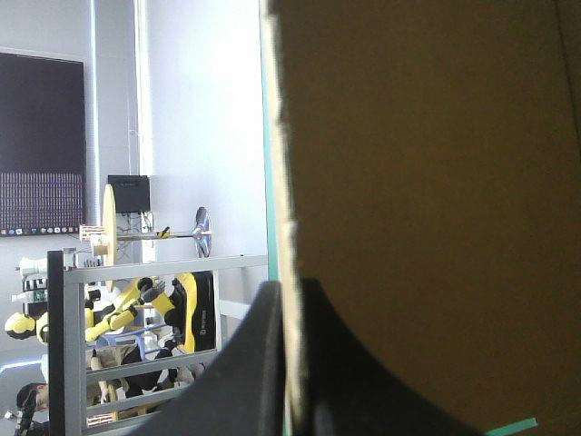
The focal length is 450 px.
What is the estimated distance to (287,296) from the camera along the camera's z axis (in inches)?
4.10

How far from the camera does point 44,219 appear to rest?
3.73 m

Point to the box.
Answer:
(427, 182)

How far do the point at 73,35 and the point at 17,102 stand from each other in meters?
0.75

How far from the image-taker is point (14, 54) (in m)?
3.70

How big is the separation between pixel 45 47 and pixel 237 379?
4.44 meters

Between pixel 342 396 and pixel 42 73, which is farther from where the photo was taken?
pixel 42 73

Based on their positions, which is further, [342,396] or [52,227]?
[52,227]

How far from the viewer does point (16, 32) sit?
146.16 inches

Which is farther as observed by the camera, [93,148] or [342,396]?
[93,148]

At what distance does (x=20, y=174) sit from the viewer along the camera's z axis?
366.5 centimetres

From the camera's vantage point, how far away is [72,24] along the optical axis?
3933mm

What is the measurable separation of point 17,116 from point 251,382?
427.6 centimetres

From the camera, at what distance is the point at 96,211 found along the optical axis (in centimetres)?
392.1

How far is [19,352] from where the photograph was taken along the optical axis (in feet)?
11.25

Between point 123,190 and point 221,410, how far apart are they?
4.13 meters

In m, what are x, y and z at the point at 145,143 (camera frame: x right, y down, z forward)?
(-1.313, -0.490, 4.190)

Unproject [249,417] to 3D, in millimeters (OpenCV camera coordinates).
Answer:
(-5, 30, 61)
